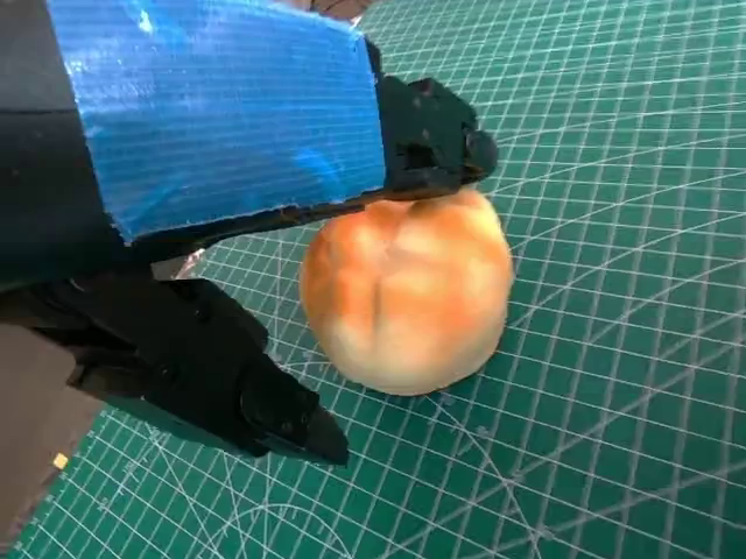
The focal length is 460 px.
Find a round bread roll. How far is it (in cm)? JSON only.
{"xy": [407, 292], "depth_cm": 12.7}
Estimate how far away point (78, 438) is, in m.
0.210
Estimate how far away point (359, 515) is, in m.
0.143
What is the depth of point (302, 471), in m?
0.159
